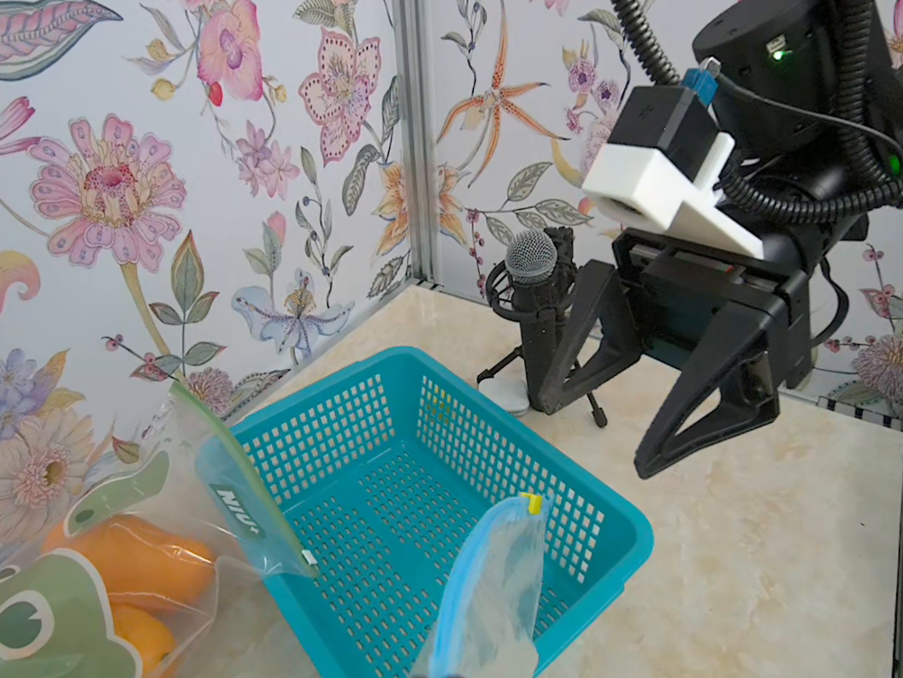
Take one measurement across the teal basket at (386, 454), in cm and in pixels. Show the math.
Real size ≈ 26.5 cm
Edges: (276, 601), (570, 459)
Size in pixels = sqrt((570 - 276)^2 + (601 - 459)^2) = 326 px
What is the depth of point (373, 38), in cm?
81.0
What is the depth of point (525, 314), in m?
0.608
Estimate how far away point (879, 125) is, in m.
0.261
